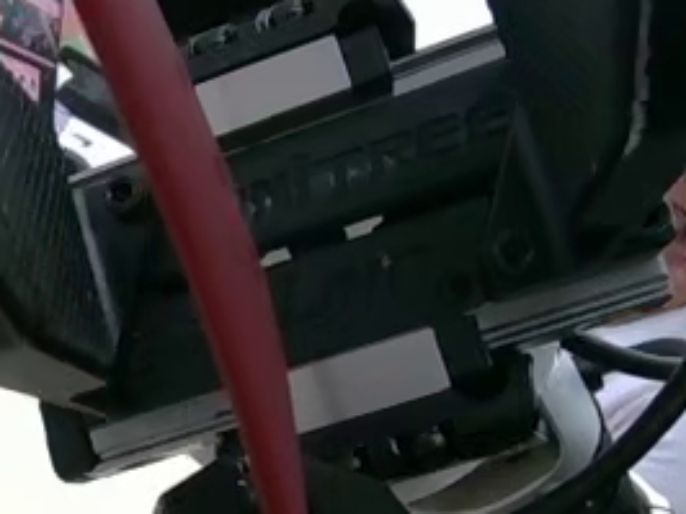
Operator: Farther one, the dark red strap at (184, 210) or the spot at (300, 355)?
Robot: spot at (300, 355)
Operator: What depth does the camera see the spot at (174, 176) at (centimetres)? Number only.
Robot: 5.8
Operator: Say the depth of the spot at (524, 138). Measure in centimetres. Number only.
Robot: 10.9
Operator: Which is the closer of the two, the spot at (274, 399) or the spot at (300, 91)?
Robot: spot at (274, 399)
